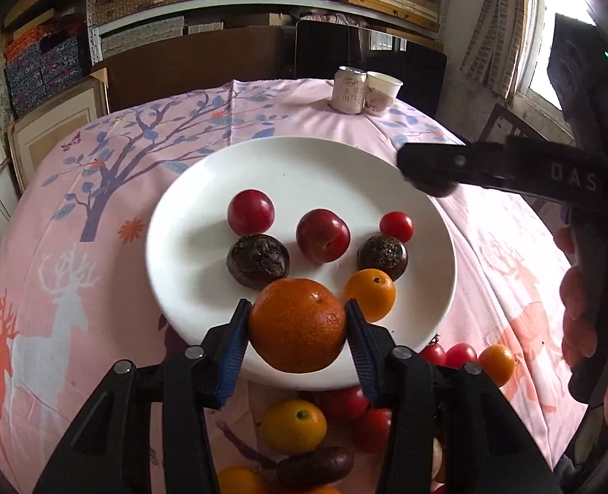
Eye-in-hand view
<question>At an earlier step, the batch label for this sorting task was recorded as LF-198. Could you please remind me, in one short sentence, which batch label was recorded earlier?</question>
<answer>The batch label recorded earlier was LF-198.</answer>
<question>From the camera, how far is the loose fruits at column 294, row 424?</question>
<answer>Roughly 10.3 cm.</answer>
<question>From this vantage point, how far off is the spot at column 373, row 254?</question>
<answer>Roughly 18.3 cm.</answer>
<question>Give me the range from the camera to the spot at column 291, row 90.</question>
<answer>Roughly 48.2 cm.</answer>
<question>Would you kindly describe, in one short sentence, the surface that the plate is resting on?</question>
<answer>The plate is on a table covered with a pink cloth printed with trees and deer.</answer>
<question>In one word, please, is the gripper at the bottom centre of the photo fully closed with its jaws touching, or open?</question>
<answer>Open</answer>
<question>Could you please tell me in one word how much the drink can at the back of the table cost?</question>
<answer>Unknown</answer>
